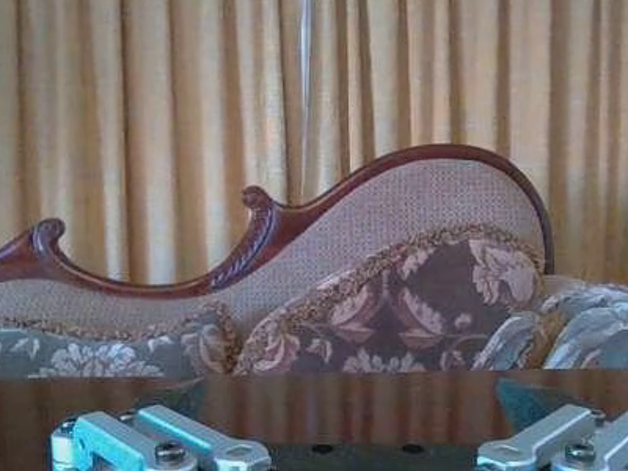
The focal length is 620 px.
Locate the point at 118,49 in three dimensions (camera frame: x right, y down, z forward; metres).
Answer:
(-0.665, -0.633, 2.105)

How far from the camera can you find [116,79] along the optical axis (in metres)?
2.11

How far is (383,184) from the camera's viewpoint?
1.62m

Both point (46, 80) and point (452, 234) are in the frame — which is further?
point (46, 80)

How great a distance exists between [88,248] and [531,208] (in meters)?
1.47

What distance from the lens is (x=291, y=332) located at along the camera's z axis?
1378 mm

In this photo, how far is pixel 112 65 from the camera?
2.11 meters

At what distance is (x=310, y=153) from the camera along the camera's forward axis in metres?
2.12

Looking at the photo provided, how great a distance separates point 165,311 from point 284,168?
721mm

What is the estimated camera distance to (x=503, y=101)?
2.16 metres

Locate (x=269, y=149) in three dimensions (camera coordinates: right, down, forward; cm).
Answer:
(-15.2, -29.1, 210.6)

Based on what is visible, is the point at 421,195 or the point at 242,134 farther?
the point at 242,134

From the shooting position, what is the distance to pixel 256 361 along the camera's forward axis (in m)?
1.36

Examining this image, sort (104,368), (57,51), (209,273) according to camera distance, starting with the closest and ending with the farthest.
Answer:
(104,368) < (209,273) < (57,51)

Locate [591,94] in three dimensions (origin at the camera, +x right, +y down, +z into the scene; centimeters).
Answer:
(98.5, -49.9, 216.7)

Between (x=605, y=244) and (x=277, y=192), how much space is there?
120.2 centimetres

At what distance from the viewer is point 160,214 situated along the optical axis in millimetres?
2146

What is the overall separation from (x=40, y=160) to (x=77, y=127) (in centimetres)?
17.7

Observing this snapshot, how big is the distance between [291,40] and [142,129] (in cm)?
59.7

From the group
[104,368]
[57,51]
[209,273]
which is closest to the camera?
[104,368]

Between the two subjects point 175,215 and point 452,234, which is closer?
point 452,234

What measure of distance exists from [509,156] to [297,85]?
78.6 centimetres

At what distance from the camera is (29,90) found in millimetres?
2117
